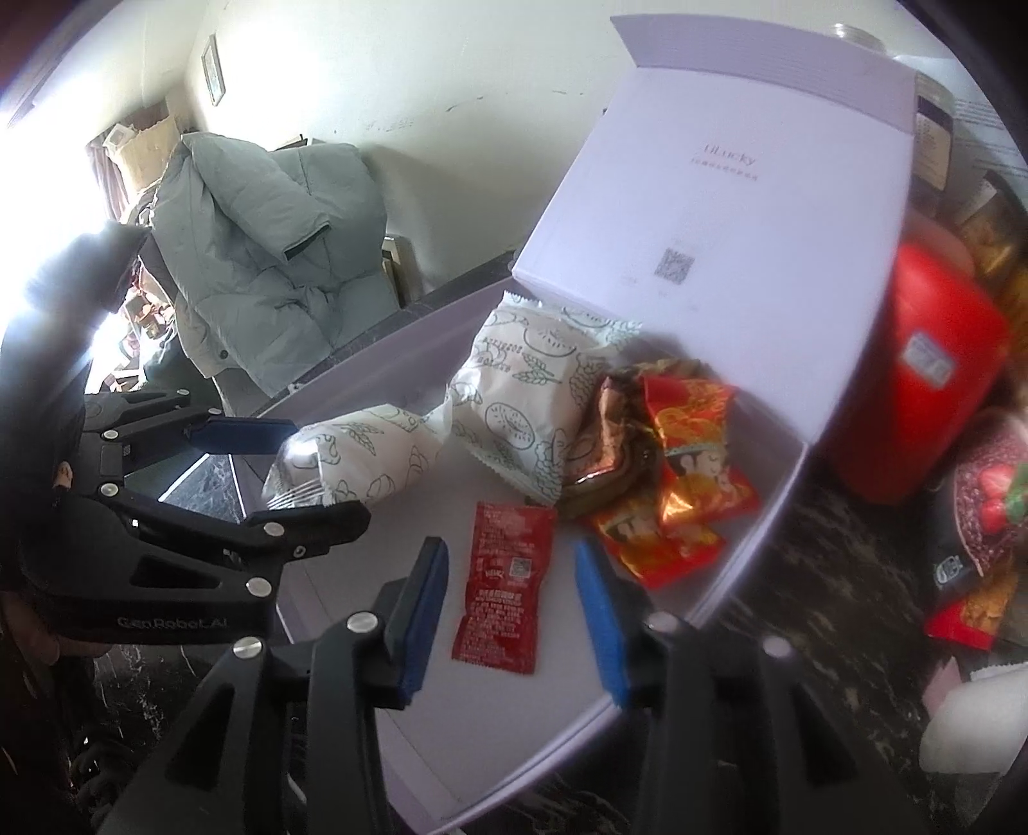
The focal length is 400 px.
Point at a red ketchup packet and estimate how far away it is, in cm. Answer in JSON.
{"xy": [512, 540], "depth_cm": 17.8}
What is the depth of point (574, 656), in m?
0.16
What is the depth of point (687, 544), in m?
0.16
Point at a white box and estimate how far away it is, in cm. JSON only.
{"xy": [769, 285], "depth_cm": 15.7}
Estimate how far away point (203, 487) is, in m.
0.25
